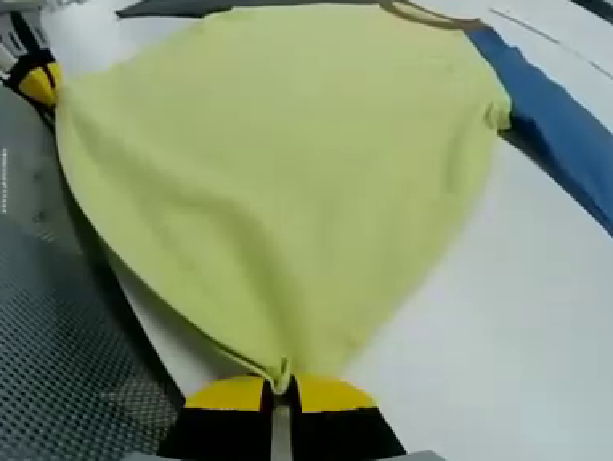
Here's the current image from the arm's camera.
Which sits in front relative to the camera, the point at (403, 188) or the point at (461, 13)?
the point at (403, 188)
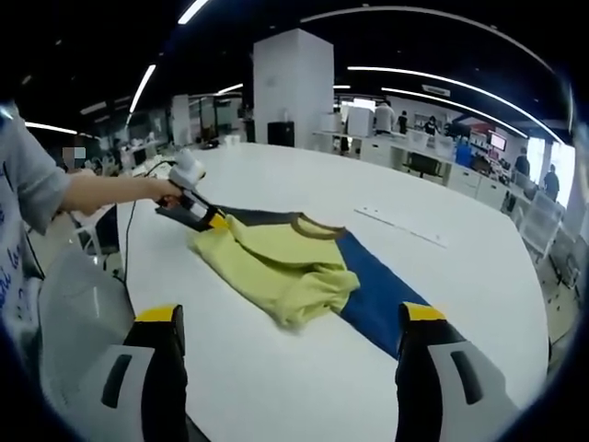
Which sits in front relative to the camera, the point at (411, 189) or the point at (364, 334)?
the point at (364, 334)
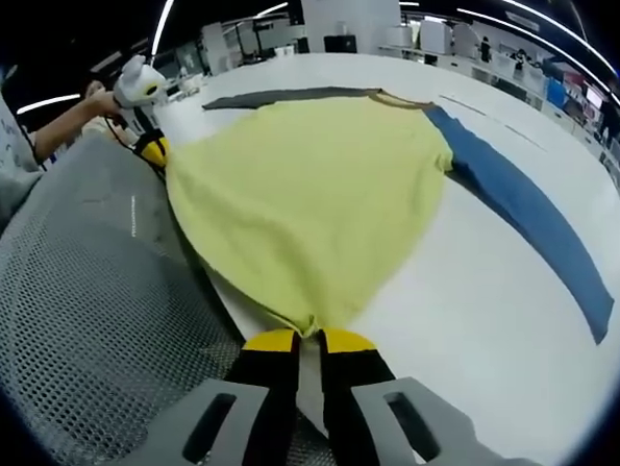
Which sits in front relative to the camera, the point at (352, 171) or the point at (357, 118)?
the point at (352, 171)
